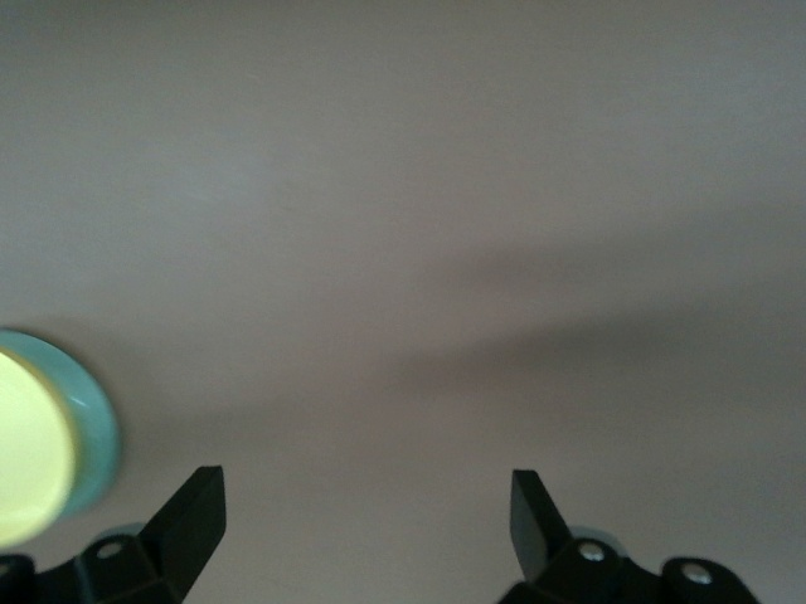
whats the distance to the yellow plate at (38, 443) from the gripper fingers
Use centimeters. Roughly is fine. 36 centimeters
